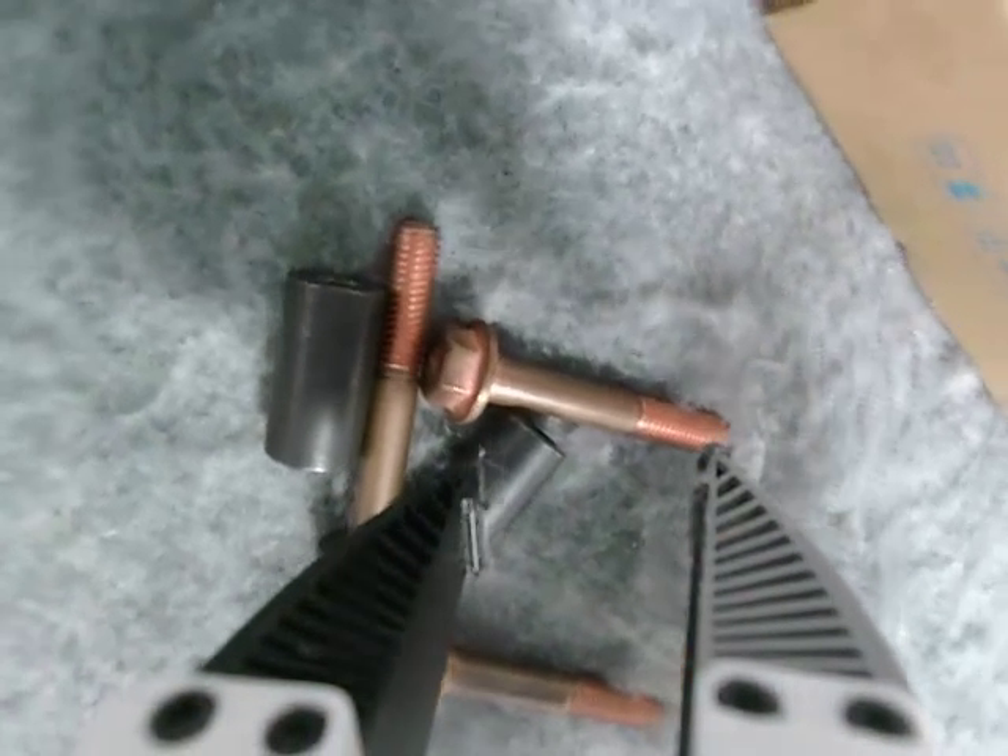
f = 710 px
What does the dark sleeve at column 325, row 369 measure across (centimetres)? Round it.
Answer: Close to 2 centimetres.
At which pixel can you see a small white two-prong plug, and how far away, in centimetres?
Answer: I don't see any small white two-prong plug in this image.
